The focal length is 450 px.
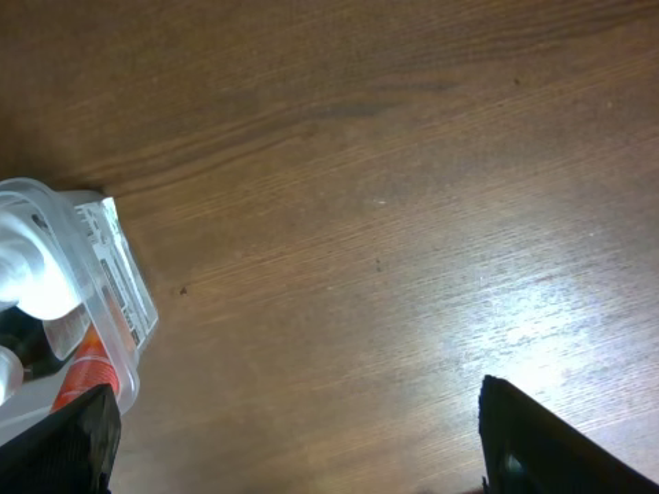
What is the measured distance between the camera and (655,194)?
1.127ft

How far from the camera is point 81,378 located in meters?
0.215

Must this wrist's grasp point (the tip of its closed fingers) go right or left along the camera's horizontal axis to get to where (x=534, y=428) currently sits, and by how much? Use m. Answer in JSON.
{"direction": "right", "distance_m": 0.043}

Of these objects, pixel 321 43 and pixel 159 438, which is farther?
pixel 159 438

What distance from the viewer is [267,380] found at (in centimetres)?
33.7

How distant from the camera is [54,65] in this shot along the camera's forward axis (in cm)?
27.7

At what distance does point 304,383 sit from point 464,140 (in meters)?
0.212

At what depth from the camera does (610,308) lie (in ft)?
1.170

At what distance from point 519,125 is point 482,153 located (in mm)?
31

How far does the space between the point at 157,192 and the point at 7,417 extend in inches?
8.46

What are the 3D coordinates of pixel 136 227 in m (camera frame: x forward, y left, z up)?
(0.303, 0.137, 0.014)

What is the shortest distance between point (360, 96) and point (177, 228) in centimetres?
15.6

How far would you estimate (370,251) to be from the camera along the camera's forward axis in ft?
1.072

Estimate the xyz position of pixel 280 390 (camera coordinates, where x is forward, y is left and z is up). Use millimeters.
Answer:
(340, 38, -110)

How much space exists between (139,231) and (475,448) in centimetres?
27.4

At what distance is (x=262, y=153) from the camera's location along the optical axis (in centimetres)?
30.4

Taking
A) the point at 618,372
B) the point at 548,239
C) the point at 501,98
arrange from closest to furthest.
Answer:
the point at 501,98, the point at 548,239, the point at 618,372

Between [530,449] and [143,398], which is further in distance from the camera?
[143,398]

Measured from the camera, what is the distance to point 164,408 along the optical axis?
332mm

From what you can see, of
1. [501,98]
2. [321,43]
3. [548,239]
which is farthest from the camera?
[548,239]

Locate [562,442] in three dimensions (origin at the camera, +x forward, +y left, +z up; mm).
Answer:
(70, -35, -29)

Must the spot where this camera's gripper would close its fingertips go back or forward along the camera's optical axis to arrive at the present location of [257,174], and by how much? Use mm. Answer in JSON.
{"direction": "forward", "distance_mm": 212}

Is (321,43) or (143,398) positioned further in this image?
(143,398)

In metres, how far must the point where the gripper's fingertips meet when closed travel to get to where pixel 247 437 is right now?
0.280

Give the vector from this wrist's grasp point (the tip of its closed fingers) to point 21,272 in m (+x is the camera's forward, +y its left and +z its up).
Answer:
(0.093, 0.129, 0.023)

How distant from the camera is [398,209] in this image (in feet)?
1.060

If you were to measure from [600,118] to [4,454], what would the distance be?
1.231 ft
